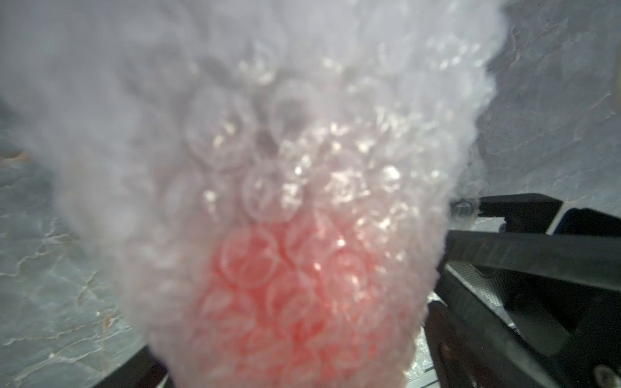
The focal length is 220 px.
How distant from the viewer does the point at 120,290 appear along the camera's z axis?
0.118 metres

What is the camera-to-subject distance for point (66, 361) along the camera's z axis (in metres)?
0.122

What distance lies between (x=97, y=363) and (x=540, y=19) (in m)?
0.340

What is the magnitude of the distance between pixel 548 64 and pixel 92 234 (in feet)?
0.975

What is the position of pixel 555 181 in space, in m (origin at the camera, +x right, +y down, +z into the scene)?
(0.225, -0.009, 0.200)

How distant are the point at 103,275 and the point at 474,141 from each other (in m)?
0.240

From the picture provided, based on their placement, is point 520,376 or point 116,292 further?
point 116,292

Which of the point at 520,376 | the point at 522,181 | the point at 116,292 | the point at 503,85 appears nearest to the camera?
the point at 520,376

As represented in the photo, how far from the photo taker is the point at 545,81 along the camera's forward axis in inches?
6.25

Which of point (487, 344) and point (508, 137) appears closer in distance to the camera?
point (487, 344)

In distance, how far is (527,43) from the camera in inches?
5.67

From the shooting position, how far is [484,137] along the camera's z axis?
0.520 feet

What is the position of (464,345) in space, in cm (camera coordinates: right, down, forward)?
(4.9, 4.6, 6.9)

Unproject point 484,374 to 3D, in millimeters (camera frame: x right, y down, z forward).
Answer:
(49, 49, 62)

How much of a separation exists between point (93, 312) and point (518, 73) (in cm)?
29.7

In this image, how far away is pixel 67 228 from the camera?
0.102m

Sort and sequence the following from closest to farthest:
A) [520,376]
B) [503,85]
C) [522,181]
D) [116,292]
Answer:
[520,376], [116,292], [503,85], [522,181]

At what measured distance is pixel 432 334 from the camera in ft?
0.285

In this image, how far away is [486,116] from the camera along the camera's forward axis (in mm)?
153

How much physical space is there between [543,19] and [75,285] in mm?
312

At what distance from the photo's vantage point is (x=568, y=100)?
0.172 metres

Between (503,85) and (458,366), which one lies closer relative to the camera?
(458,366)

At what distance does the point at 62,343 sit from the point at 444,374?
7.48 inches
